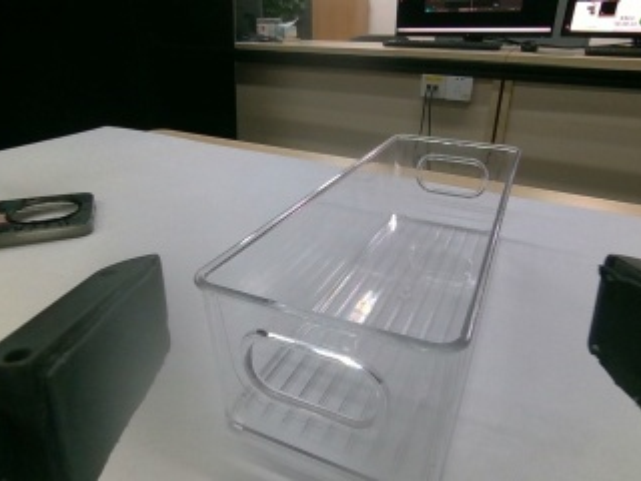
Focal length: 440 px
I want to know how far the case near (5,219) is from the camera. A rough figure will do.
=> Roughly 0.36 meters from the viewpoint.
What depth would a depth sensor at the camera report for the point at (257,333)? A rough figure will do.
=> It's roughly 0.15 meters from the lens.
What depth would a depth sensor at the camera report for the point at (583,311)? A rough figure will do.
=> It's about 0.26 meters away.
